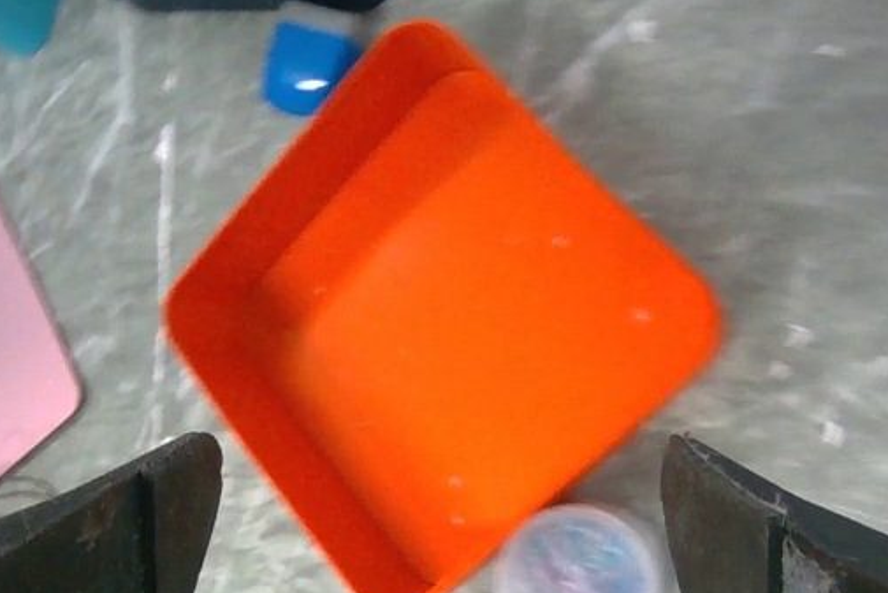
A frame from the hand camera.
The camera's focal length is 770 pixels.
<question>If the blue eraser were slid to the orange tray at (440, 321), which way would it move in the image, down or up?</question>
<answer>Down.</answer>
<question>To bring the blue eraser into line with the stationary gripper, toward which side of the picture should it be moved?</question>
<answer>Right.</answer>
